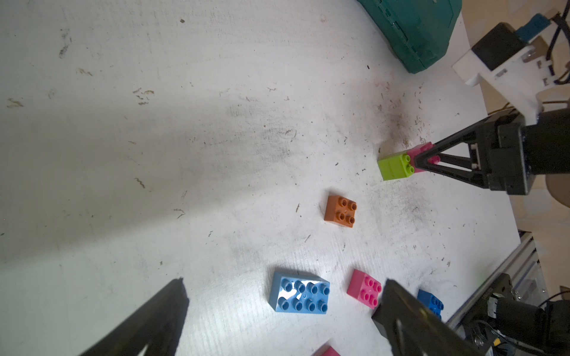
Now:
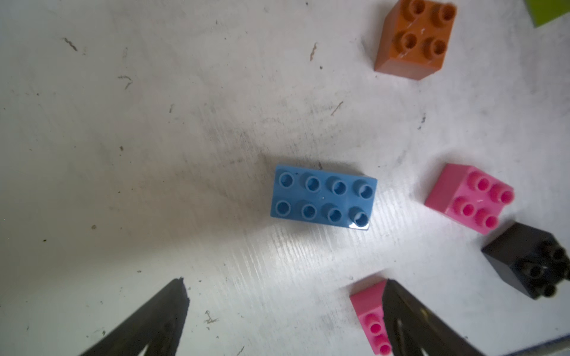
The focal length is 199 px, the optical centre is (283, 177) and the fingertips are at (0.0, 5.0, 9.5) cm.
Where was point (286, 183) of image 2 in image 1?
[288, 289]
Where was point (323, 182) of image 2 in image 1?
[306, 286]
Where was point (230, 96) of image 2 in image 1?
[251, 228]
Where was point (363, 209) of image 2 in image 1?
[324, 301]
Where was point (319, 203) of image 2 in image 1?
[304, 300]
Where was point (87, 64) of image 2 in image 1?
[150, 198]
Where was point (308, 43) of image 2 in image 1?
[295, 203]
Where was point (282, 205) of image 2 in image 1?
[285, 303]
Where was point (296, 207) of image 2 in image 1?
[293, 304]
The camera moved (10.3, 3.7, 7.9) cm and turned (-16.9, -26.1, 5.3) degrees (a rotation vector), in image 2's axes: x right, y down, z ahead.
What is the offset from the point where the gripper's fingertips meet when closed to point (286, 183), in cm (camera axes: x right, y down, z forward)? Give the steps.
Same point in image 1: (288, 289)
Lens distortion: small
Without the rotation = (288, 289) rotated by (16.9, 26.1, -5.3) degrees = (389, 224)
Disparity in x = 389 − 286 = 103 px
Pixels from centre = 389 − 283 = 106 px
Depth = (focal length × move right − pixels from centre × move ahead) ÷ disparity = (199 × 10.3 − 106 × 7.9) ÷ 103 = (2049.7 − 837.4) ÷ 103 = 1212.3 ÷ 103 = 11.8 cm
Right of the camera = (x − centre x) × depth ÷ focal length = (286 − 283) × 11.8 ÷ 199 = 0.2 cm
Down from the camera = (y − centre y) × depth ÷ focal length = (183 − 177) × 11.8 ÷ 199 = 0.4 cm
Offset = (right, down, depth) − fingertips = (0.2, 0.4, 11.8) − (0.0, 5.0, 9.5) = (0.2, -4.6, 2.3) cm
Between the fingers? no
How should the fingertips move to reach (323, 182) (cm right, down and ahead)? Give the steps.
Same point in image 1: (306, 286)
Lens distortion: small
Without the rotation = (306, 286) rotated by (16.9, 26.1, -5.3) degrees = (411, 223)
Disparity in x = 411 − 323 = 88 px
Pixels from centre = 411 − 283 = 128 px
Depth = (focal length × move right − pixels from centre × move ahead) ÷ disparity = (199 × 10.3 − 128 × 7.9) ÷ 88 = (2049.7 − 1011.2) ÷ 88 = 1038.5 ÷ 88 = 11.8 cm
Right of the camera = (x − centre x) × depth ÷ focal length = (323 − 283) × 11.8 ÷ 199 = 2.4 cm
Down from the camera = (y − centre y) × depth ÷ focal length = (182 − 177) × 11.8 ÷ 199 = 0.3 cm
Offset = (right, down, depth) − fingertips = (2.4, 0.3, 11.8) − (0.0, 5.0, 9.5) = (2.4, -4.7, 2.3) cm
Between the fingers? no
